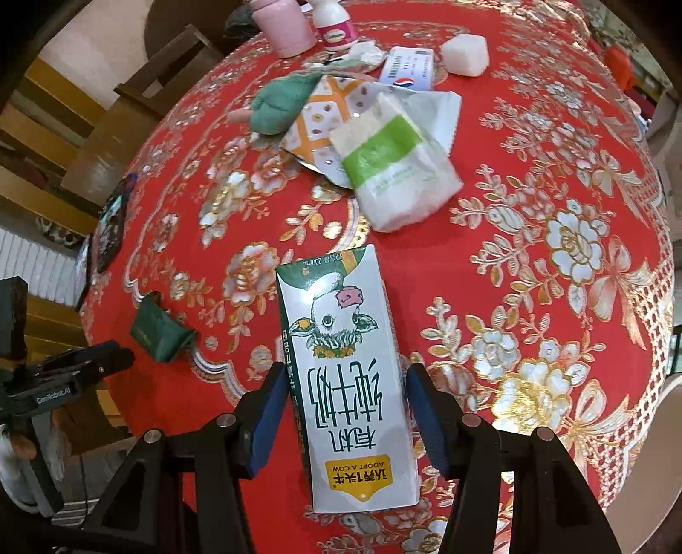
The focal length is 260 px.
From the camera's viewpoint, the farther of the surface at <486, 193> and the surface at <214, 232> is the surface at <214, 232>.
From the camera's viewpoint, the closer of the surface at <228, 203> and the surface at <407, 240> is the surface at <407, 240>.
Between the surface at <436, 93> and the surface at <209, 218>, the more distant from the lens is the surface at <209, 218>.
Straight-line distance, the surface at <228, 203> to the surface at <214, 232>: 28 mm.
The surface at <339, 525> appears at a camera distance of 118 mm.
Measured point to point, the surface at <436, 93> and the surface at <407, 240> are 94 mm apart.
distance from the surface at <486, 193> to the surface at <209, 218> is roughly 220 mm
